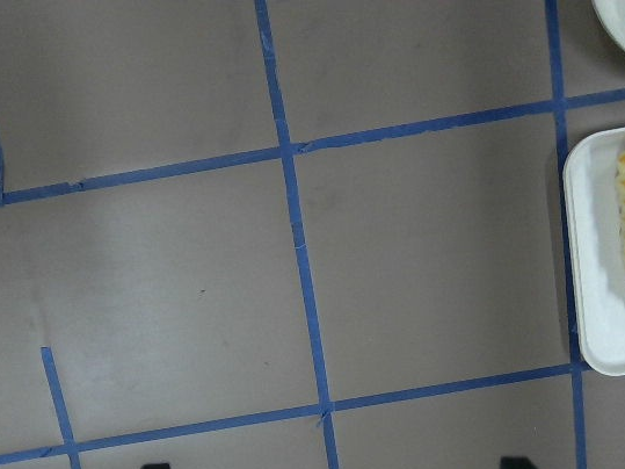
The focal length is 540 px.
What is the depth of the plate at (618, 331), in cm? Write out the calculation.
Actual size ≈ 22.1 cm
Edge pixels: (612, 130), (612, 374)
Size in the image = 374 - 130 = 244 px
Depth = focal length × actual size / size in the image = 540 × 22.1 / 244 = 48.9 cm
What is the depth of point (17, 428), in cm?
50.6
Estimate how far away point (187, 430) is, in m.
0.51
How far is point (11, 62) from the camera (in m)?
0.45
